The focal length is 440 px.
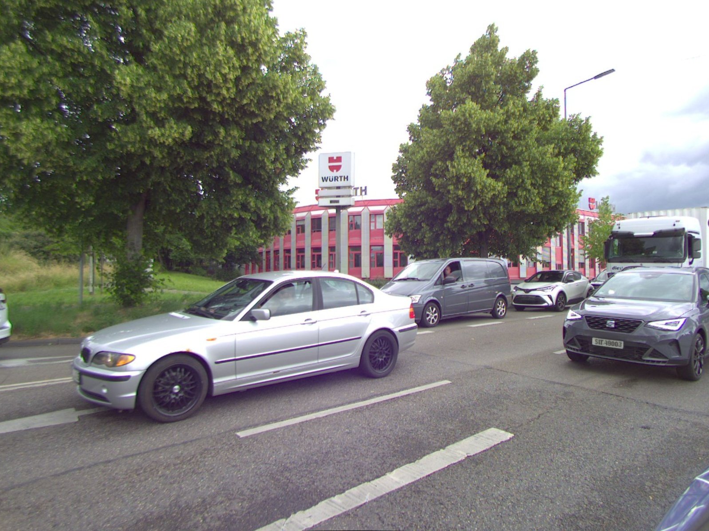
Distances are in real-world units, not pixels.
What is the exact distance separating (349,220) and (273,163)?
3042 cm

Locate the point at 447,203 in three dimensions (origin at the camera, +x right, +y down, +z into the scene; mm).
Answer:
(3898, -2495, 18299)

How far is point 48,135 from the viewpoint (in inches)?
344

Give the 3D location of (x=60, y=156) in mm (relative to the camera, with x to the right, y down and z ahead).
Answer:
(-6341, -2260, 9514)

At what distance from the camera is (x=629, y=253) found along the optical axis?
15.3 metres

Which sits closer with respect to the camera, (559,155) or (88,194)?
(88,194)

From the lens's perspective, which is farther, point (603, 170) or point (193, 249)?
point (603, 170)

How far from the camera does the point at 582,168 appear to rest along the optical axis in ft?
63.0

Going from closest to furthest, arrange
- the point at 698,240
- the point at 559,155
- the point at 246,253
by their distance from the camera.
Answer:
the point at 698,240, the point at 559,155, the point at 246,253

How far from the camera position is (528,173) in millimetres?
16865

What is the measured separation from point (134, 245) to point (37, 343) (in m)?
3.50

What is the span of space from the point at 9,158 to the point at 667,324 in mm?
13251

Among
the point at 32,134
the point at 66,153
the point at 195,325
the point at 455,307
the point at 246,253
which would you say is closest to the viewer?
the point at 195,325

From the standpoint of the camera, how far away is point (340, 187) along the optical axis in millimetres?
26881

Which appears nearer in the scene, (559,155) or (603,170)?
(559,155)

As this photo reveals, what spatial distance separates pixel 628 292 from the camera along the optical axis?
808cm

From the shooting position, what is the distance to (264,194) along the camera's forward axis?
12.4 metres

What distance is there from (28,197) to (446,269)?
36.2ft

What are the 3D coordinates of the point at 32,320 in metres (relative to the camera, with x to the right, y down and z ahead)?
(-7.15, 1.16, 9.80)

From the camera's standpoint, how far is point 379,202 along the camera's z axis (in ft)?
132

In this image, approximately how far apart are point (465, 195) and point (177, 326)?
13.7m

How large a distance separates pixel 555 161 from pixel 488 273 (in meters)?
6.46

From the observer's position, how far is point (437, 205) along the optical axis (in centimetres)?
1825
